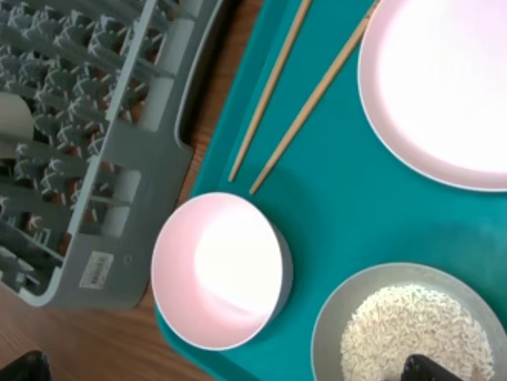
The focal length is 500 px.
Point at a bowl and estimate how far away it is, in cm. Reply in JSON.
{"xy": [222, 258], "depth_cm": 42.7}
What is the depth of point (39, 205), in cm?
54.7
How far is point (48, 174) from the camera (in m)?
0.536
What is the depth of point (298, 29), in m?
0.428
